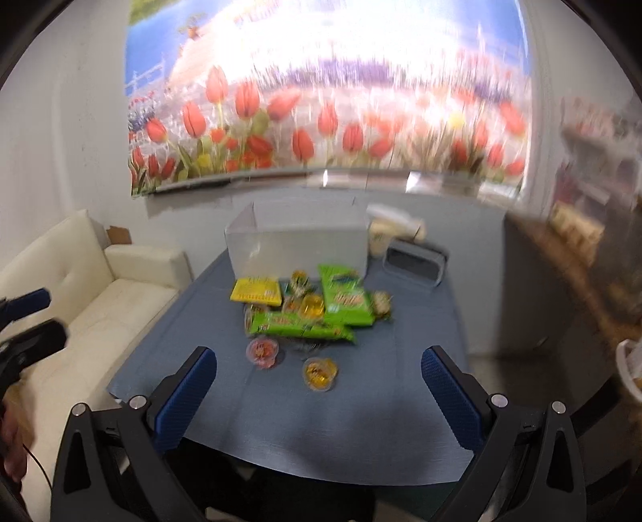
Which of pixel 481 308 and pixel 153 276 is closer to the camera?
pixel 481 308

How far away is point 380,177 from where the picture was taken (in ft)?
2.32

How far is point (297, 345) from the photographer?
37.4cm

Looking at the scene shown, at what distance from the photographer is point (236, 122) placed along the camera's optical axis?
2.007 feet

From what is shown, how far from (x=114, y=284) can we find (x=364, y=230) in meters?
1.31

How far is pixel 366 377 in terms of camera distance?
324 mm

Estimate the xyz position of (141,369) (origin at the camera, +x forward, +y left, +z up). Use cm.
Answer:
(32.7, 30.2, -15.9)

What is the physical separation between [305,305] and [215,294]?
0.22 metres

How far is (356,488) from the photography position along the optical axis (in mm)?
215

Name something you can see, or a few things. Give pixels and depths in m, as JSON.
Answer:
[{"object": "yellow packet", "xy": [257, 290], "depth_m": 0.439}, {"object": "tissue box", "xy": [391, 232], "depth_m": 0.544}, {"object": "open white box", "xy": [297, 245], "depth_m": 0.477}]

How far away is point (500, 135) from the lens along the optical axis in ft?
1.67

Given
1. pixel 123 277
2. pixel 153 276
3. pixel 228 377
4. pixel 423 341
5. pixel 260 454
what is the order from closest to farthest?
pixel 260 454, pixel 228 377, pixel 423 341, pixel 153 276, pixel 123 277

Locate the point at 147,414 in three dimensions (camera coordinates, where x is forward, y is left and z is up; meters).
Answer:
(0.057, 0.055, -0.044)

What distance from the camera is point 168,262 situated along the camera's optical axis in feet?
2.98

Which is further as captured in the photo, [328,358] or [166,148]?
[166,148]

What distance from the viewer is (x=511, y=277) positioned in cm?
70.6

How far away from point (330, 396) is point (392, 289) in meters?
0.26

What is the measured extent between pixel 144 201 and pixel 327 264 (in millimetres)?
937
